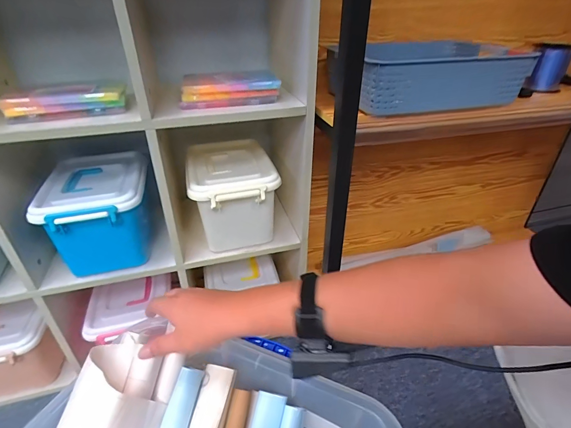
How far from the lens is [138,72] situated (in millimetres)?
527

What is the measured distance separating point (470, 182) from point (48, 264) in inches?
48.39

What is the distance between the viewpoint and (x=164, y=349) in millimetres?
419

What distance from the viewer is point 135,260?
74.3 centimetres

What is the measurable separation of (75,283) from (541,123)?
1051 millimetres

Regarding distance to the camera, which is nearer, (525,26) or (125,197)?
(125,197)

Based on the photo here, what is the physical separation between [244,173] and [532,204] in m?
1.162

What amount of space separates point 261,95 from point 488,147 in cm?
79.2

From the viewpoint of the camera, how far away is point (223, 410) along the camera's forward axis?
475mm

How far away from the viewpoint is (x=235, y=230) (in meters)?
0.762

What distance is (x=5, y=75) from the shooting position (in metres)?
0.690

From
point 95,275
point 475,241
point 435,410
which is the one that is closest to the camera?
point 95,275

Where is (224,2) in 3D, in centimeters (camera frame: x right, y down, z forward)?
(-16.3, -57.2, 88.9)

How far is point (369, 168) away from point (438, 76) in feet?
1.319

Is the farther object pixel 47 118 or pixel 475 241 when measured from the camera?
pixel 475 241

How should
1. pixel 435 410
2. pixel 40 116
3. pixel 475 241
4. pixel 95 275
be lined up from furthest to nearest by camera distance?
1. pixel 475 241
2. pixel 435 410
3. pixel 95 275
4. pixel 40 116

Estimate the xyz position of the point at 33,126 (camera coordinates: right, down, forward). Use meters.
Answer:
(-0.426, -0.148, 0.556)

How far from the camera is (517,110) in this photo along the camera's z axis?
25.96 inches

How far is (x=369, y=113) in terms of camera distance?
0.614 m

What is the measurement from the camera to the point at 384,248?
116.4cm

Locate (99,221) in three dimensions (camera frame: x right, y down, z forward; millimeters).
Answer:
(-366, 14, 647)

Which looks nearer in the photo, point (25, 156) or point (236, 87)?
point (236, 87)

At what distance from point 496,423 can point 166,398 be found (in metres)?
0.772
